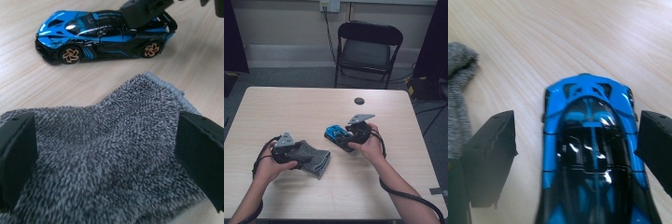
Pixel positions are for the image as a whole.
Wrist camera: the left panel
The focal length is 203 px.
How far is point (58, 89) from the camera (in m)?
0.186
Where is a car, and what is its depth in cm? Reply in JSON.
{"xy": [104, 35], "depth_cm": 20.3}
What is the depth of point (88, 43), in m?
0.197
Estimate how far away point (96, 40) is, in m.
0.199
